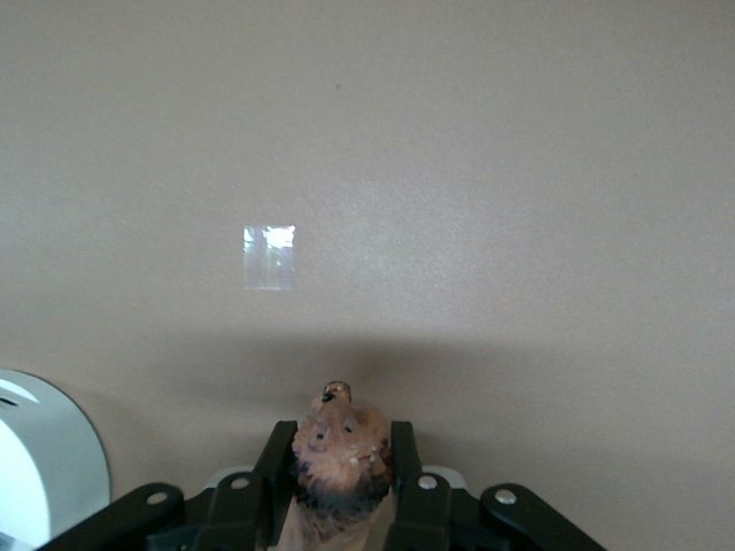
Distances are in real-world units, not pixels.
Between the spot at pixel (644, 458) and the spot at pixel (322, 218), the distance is 18 cm.
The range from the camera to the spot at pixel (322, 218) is 20 cm.
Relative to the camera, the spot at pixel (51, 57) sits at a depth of 21 cm.
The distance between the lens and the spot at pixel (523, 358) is 20 cm.
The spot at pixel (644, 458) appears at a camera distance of 20 cm.
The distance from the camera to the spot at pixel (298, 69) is 21 cm.
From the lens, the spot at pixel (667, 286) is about 20 cm away.
